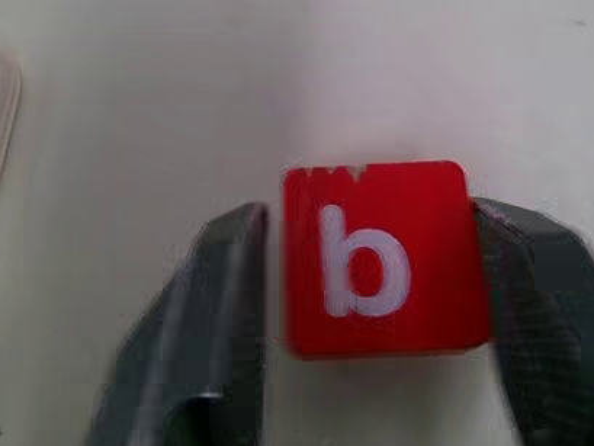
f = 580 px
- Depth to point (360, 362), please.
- 100 mm
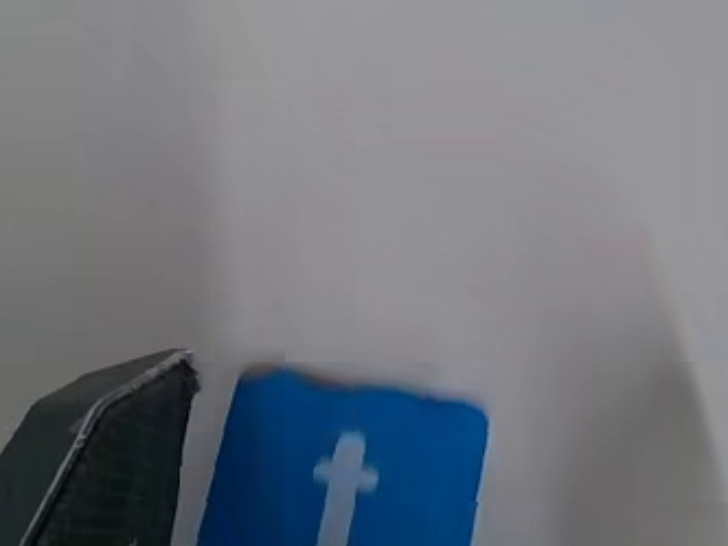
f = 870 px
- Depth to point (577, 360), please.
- 115 mm
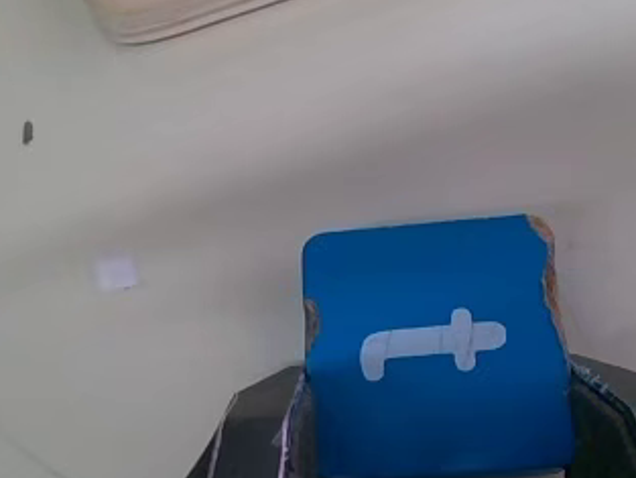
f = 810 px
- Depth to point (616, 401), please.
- 77 mm
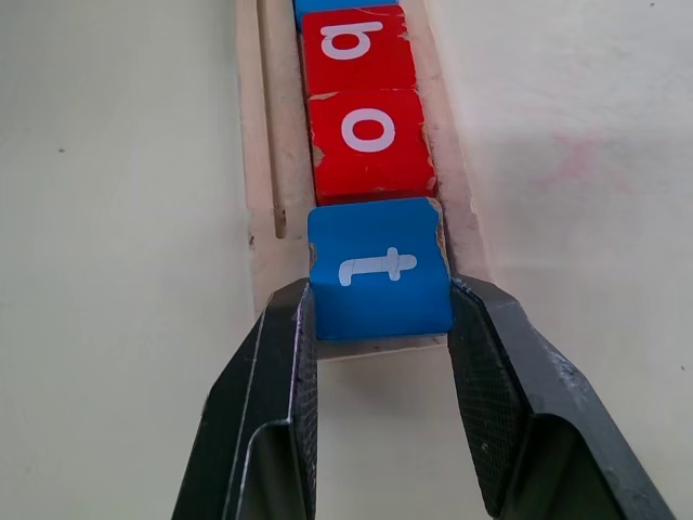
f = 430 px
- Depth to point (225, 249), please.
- 117 mm
